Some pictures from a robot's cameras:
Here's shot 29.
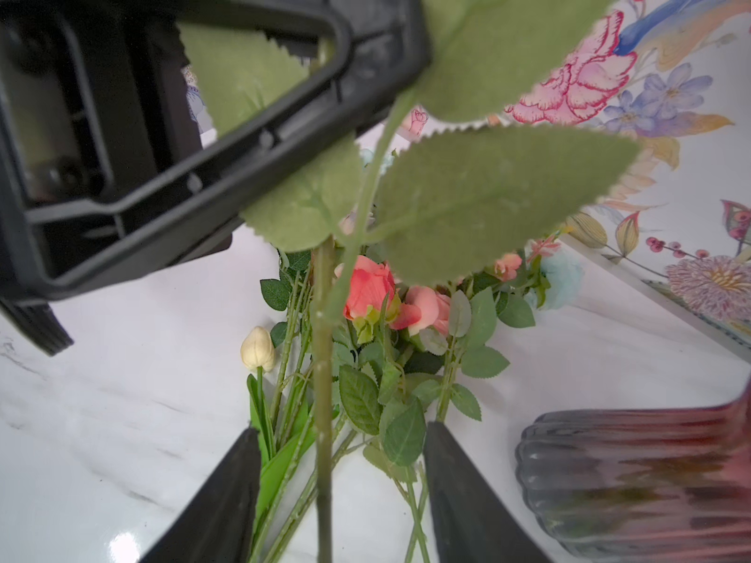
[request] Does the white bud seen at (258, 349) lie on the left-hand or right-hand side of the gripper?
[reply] From what I can see, left.
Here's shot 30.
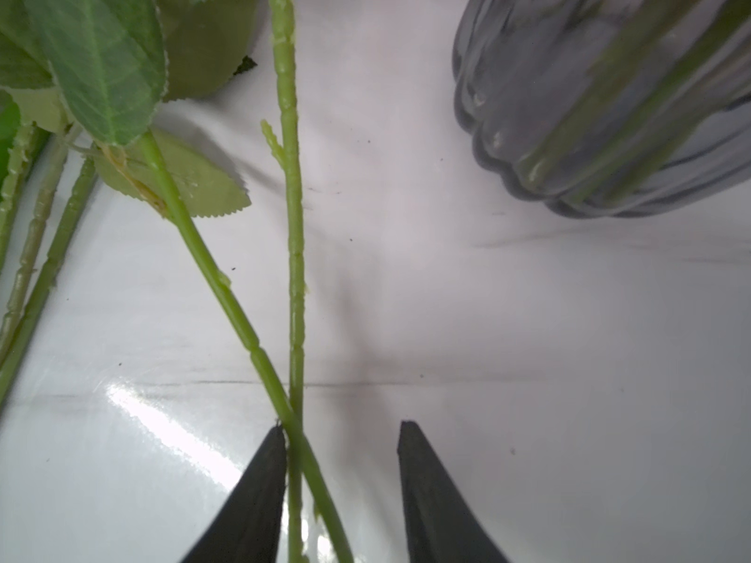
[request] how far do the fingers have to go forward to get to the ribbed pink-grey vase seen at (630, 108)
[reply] About 1.5 centimeters along the axis.
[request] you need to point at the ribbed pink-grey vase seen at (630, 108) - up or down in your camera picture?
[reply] Up.
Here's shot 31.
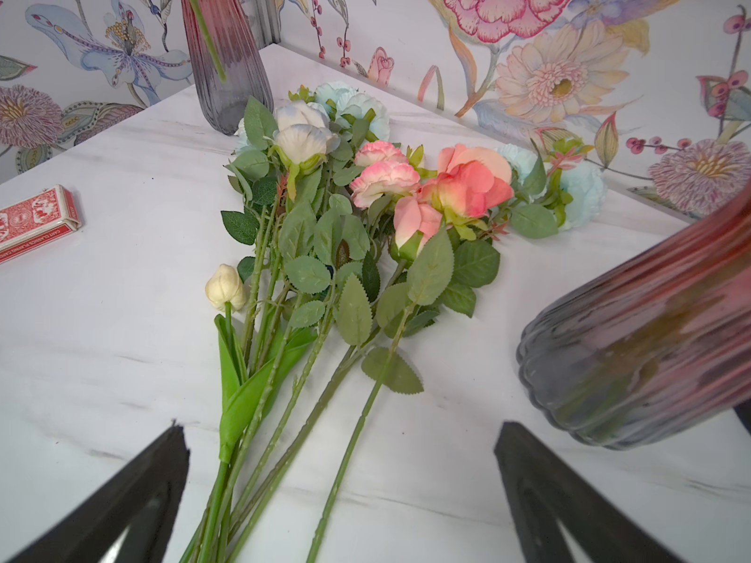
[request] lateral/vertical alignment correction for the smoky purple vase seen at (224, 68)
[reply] 14.9 centimeters to the left and 12.3 centimeters up in the gripper's frame.
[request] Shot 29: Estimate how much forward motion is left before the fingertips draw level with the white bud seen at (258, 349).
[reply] 18.8 centimeters in the pointing direction.
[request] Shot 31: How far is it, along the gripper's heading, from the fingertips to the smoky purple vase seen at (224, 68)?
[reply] Close to 39.5 centimeters.
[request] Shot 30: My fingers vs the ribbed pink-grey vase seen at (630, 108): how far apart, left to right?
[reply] 6.3 centimeters to the right, more or less.
